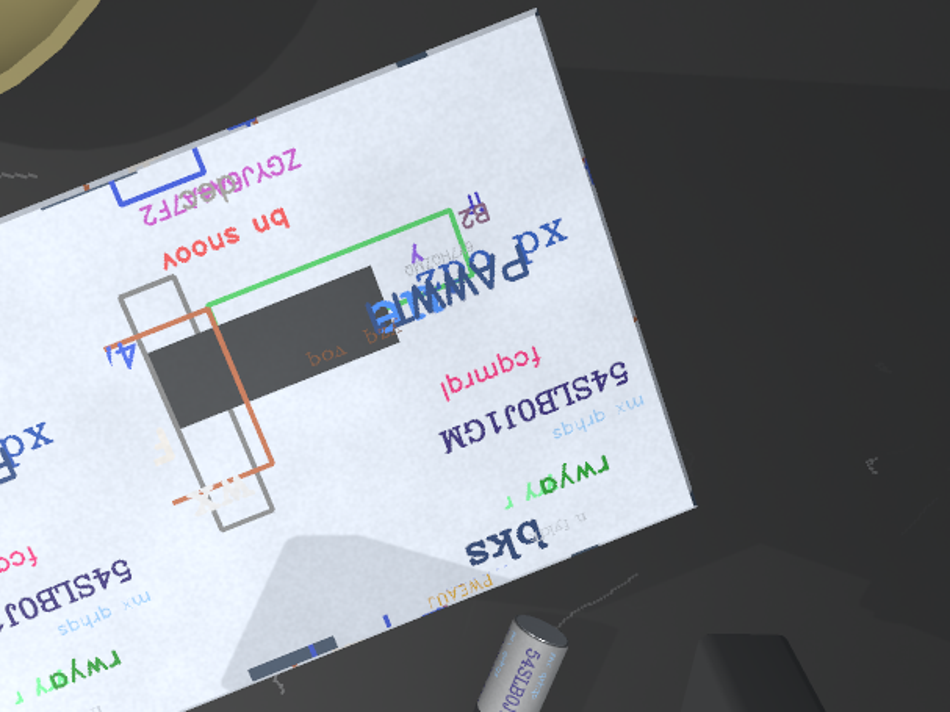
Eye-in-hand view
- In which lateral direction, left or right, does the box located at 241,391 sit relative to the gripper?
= left
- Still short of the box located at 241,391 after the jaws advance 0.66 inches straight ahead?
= yep
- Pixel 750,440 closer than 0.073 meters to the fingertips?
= nope
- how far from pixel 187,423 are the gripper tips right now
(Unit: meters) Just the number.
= 0.044
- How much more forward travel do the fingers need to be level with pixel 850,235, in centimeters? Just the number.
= 14.0
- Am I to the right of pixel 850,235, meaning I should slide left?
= nope
